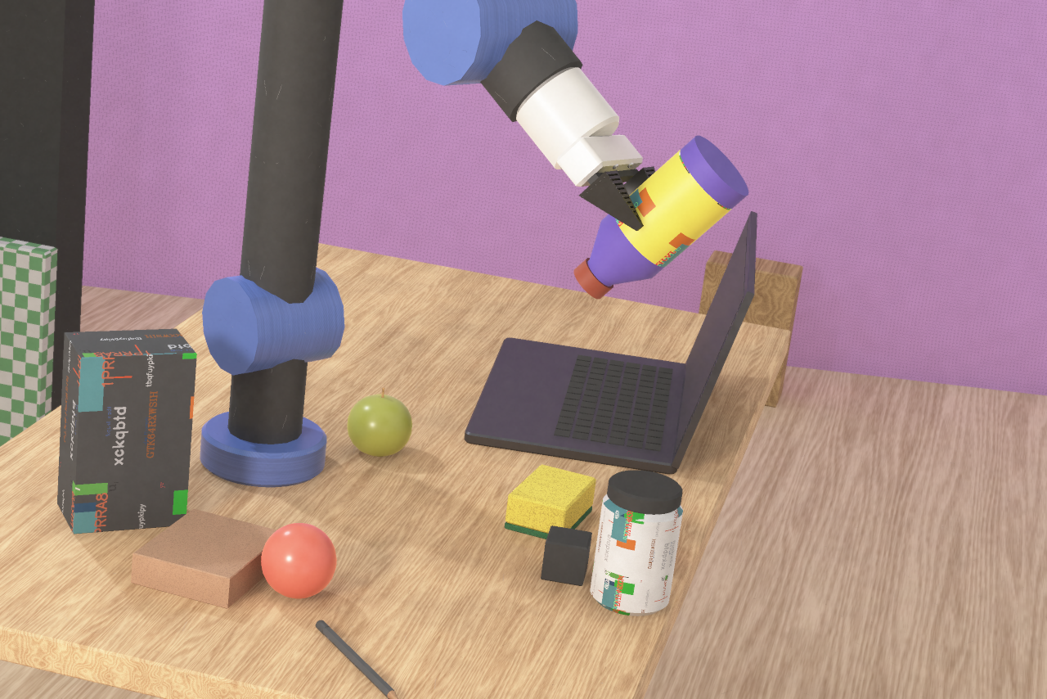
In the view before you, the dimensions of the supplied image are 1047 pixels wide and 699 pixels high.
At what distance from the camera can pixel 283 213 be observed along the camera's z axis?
5.876 feet

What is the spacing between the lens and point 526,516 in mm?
1820

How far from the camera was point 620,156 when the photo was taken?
1479mm

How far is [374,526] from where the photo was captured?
1.803 metres

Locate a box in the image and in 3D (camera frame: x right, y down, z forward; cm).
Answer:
(203,558), at (-26.6, 17.3, 163.7)

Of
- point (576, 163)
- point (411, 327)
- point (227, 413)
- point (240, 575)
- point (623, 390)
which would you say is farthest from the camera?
point (411, 327)

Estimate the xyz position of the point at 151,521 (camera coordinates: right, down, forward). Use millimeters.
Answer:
(-328, 152, 1743)

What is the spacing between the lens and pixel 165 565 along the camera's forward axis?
162.5 cm

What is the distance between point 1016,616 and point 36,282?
1.944 metres

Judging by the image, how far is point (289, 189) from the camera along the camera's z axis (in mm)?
1784

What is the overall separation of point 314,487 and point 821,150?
10.621ft

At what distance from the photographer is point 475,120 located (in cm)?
489.3

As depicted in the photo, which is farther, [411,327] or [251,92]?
[251,92]

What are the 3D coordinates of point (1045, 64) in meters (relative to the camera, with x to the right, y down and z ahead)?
(1.278, -0.698, 4.829)

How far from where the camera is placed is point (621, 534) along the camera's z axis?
1.666 meters

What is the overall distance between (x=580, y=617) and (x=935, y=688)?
1.970 metres

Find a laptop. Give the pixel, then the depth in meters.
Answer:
(613, 389), 2.189 meters

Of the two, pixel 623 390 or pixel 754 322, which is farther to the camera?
pixel 754 322

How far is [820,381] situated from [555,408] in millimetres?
2984
